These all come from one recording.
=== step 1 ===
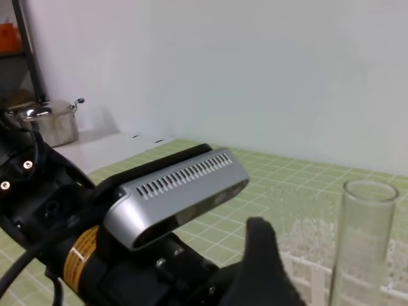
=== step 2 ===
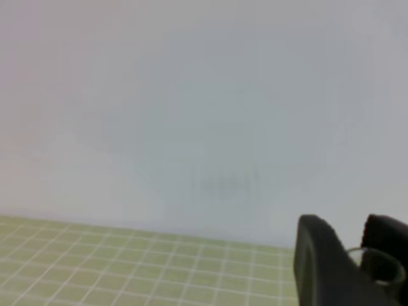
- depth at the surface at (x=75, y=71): 54.2 centimetres
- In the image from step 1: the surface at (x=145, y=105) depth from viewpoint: 126.7 centimetres
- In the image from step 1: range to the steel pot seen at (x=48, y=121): 125.7 centimetres
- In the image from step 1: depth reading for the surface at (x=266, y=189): 75.4 centimetres
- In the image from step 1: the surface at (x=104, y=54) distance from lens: 131.0 centimetres
